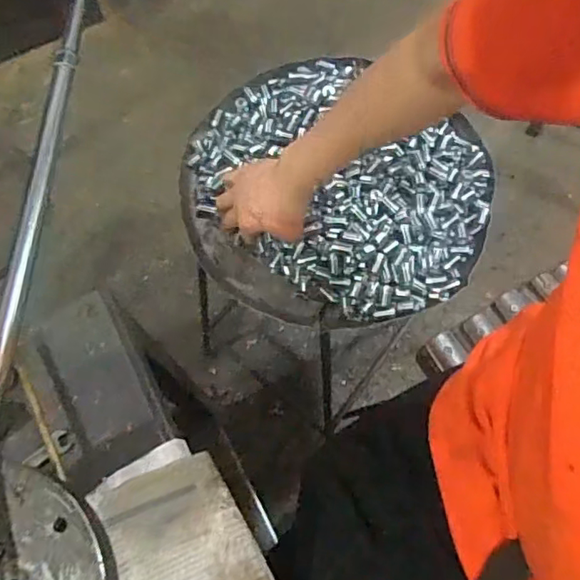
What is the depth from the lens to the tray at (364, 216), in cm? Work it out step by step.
Edges: (184, 190), (495, 190)
Actual span parallel to the image plane ~ 38.5 cm
Span in pixels = 495 - 184 = 311 px
Focal length ~ 550 px
Depth = focal length * actual span / span in pixels = 550 * 38.5 / 311 = 68.1 cm
